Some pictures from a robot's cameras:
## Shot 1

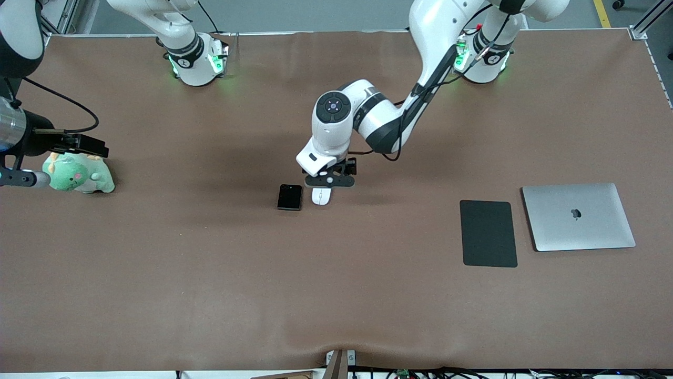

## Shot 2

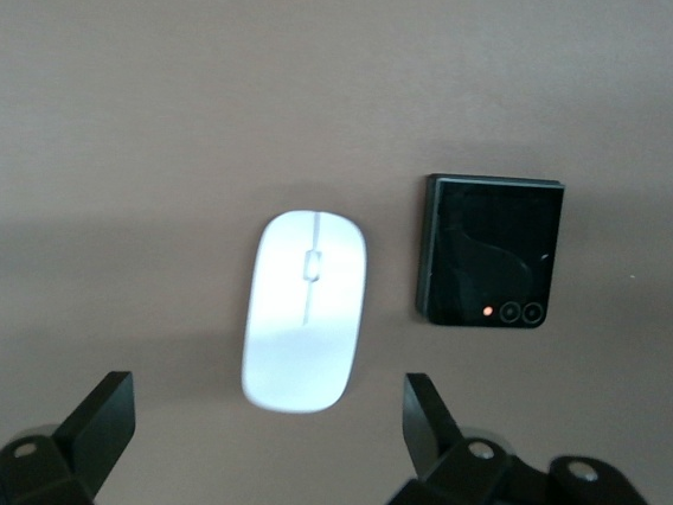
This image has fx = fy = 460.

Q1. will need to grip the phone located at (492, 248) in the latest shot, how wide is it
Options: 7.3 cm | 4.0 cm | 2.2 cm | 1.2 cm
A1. 7.3 cm

